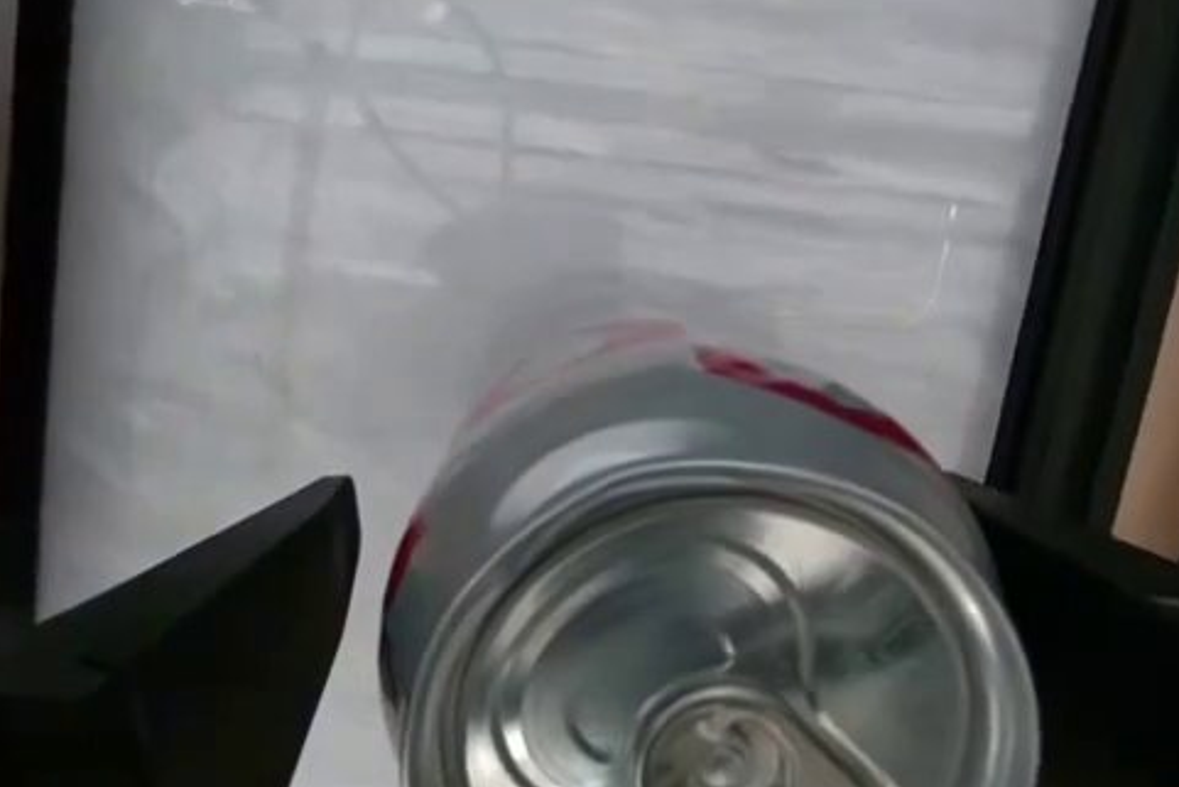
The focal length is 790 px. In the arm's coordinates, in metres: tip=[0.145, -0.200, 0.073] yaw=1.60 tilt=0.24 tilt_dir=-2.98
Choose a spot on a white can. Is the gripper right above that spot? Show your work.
White can: pixel (714, 621)
Going straight down, the gripper lands at: (643, 519)
Offset right in the picture ≈ 0.005 m
Offset up in the picture ≈ -0.001 m
Picture right, in the arm's axes = (cos(yaw), sin(yaw)) = (cos(1.60), sin(1.60)) = (-0.029, 1.000)
Picture up, in the arm's axes = (-sin(yaw), cos(yaw)) = (-1.000, -0.029)
Move = offset right × picture right + offset up × picture up = 0.005 × (-0.029, 1.000) + (-0.001) × (-1.000, -0.029) = (0.001, 0.005) m
Target = tip + move = (0.145, -0.200) + (0.001, 0.005) = (0.146, -0.195) m
Length of the move = √(0.001² + 0.005²) = 0.005 m
Lined up (within 0.02 m)? 0.005 < 0.02, so yes
